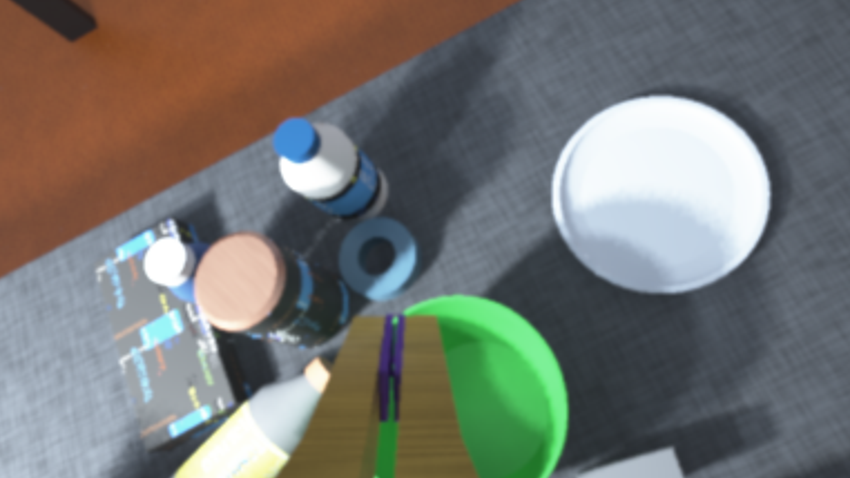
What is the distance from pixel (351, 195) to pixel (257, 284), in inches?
4.3 inches

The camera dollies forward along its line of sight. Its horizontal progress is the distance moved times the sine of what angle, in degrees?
21 deg

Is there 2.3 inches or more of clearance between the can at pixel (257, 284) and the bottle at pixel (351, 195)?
No

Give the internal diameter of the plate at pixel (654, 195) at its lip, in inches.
5.6 inches

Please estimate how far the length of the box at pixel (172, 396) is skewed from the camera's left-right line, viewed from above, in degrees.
64 deg

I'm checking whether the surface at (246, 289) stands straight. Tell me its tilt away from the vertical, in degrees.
90 deg

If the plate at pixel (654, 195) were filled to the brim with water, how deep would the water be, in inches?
0.3 inches

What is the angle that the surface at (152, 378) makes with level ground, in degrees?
0 deg

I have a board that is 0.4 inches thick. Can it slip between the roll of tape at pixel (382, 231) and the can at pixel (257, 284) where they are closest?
No

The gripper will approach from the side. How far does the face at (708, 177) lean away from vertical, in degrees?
90 deg

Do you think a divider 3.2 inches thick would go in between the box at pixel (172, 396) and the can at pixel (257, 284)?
No

